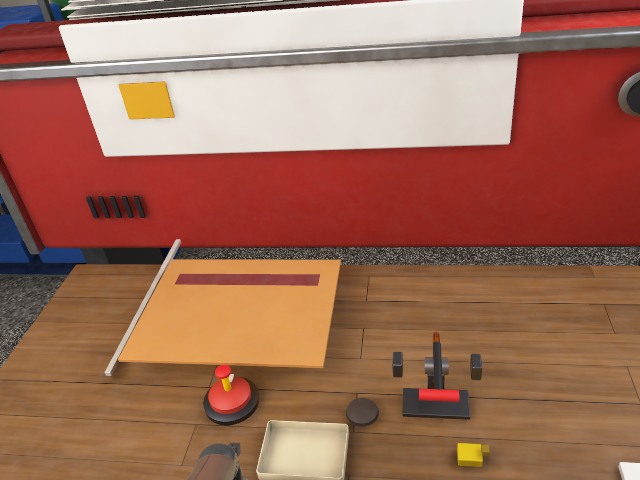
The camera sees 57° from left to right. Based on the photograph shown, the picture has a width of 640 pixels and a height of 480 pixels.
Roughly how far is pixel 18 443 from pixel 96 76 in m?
1.171

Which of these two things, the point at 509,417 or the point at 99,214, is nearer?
the point at 509,417

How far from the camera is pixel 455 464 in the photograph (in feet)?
4.835

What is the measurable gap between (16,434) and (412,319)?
48.37 inches

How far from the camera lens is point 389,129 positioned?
1.963 metres

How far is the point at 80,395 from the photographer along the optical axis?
1.784 metres

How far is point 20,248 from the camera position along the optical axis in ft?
11.687

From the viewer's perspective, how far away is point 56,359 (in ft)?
6.298

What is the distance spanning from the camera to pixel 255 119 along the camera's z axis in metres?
2.005

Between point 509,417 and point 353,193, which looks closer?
point 509,417

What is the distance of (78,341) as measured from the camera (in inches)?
77.88

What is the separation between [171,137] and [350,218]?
716 millimetres

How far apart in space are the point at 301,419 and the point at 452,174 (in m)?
0.988

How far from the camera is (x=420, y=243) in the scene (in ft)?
7.388

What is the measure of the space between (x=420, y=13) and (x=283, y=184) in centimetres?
77.2

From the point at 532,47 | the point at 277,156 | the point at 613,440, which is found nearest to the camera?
the point at 613,440

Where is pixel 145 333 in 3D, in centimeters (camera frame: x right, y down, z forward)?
(-54.3, 29.1, 182.8)

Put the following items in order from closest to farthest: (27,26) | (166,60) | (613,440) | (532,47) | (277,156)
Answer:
(613,440) < (532,47) < (166,60) < (277,156) < (27,26)

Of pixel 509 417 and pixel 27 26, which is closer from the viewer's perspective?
pixel 509 417

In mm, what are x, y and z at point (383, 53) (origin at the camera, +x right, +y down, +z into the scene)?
(194, -570, 1796)

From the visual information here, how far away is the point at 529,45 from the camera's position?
1.726 metres

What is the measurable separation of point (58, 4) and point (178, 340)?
2128mm

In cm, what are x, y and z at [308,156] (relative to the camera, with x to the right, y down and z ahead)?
(-4.1, -29.7, 208.9)
